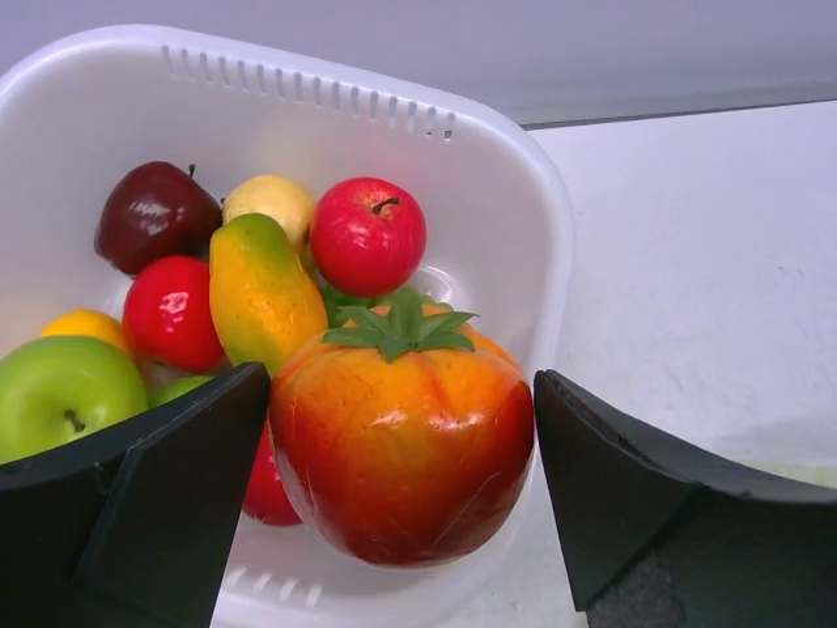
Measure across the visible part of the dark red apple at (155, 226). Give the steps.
Physical span ~ 8.6 cm
Edges: (128, 275), (186, 173)
Apparent span = sqrt((186 - 128)**2 + (275 - 173)**2) = 117 px
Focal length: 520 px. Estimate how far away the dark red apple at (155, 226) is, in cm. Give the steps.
Depth = focal length * physical span / apparent span = 520 * 8.6 / 117 = 38.2 cm
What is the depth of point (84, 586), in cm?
7.1
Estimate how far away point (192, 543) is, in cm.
10.4
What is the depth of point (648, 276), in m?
0.436
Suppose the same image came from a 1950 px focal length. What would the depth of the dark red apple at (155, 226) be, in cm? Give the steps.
Depth = focal length * physical span / apparent span = 1950 * 8.6 / 117 = 143.3 cm
